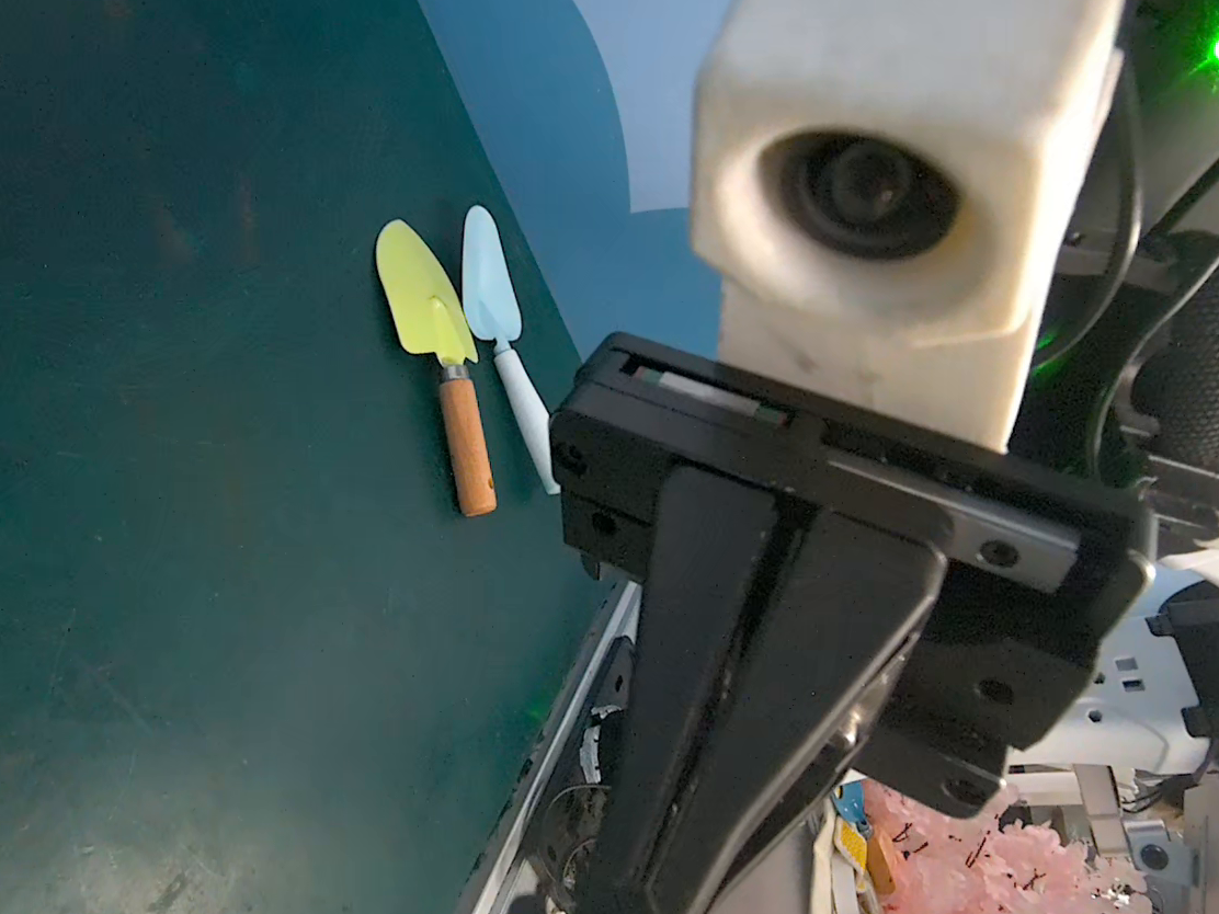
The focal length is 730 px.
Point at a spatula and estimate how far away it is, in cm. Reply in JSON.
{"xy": [413, 282], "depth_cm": 45.7}
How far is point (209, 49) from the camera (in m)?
0.374
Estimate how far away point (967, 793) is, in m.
0.149
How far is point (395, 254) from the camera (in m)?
0.453
